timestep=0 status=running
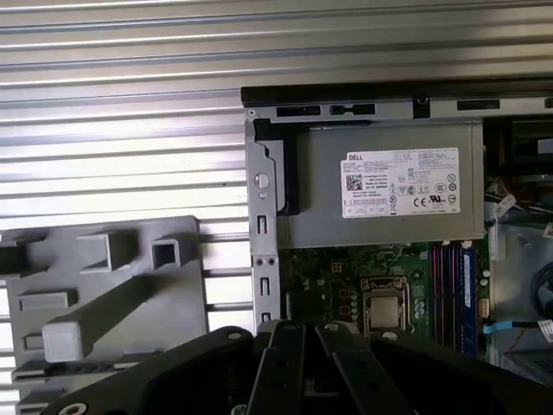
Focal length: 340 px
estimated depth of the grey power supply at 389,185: 222 mm.
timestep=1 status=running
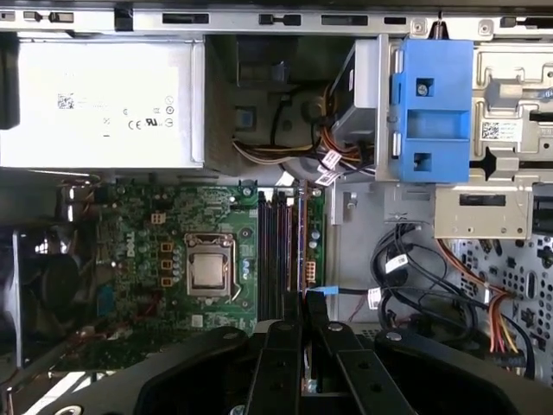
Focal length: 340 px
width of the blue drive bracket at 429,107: 45 mm.
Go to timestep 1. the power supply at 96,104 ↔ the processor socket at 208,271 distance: 199 mm.
